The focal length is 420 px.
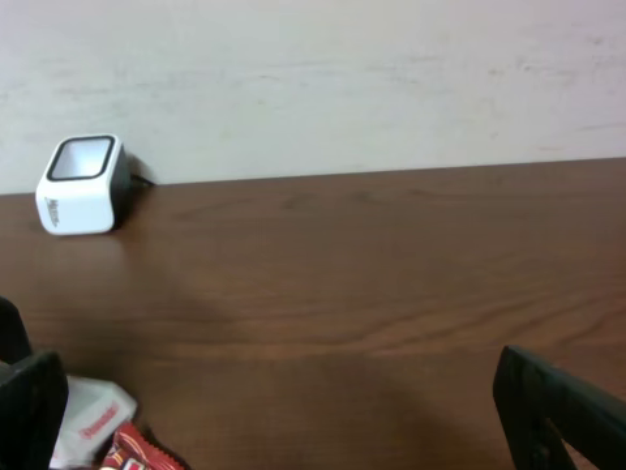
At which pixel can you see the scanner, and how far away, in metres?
(81, 166), 0.475 metres

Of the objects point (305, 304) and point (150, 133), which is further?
point (150, 133)

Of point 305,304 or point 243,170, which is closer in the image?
point 305,304

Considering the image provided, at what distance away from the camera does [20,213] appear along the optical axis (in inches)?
20.72

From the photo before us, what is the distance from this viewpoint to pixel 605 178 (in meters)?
0.563

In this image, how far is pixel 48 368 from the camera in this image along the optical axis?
0.272 feet

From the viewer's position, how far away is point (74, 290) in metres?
0.386

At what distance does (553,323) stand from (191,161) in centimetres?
45.7

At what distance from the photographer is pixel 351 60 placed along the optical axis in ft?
1.726

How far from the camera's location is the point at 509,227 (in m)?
0.464

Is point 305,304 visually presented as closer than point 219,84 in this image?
Yes

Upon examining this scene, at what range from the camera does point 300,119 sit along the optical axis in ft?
1.829

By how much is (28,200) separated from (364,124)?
0.477 metres

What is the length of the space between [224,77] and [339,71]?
0.144m

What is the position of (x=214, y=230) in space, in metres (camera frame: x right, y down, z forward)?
(-0.113, -0.005, 0.474)

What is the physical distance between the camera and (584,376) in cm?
29.8

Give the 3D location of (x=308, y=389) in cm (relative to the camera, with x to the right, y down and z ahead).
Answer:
(-0.4, 10.5, 28.9)

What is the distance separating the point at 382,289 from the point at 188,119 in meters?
0.344
